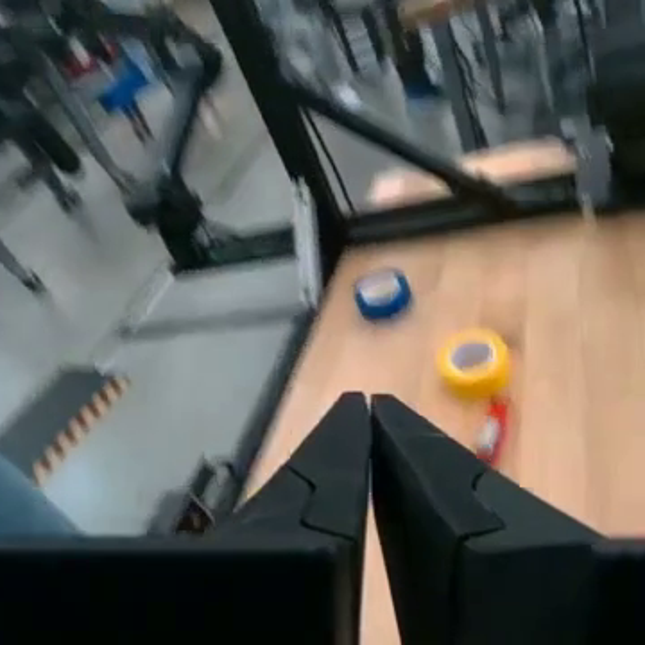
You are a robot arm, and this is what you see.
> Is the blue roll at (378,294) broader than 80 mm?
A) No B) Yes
A
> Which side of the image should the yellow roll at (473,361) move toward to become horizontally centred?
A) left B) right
A
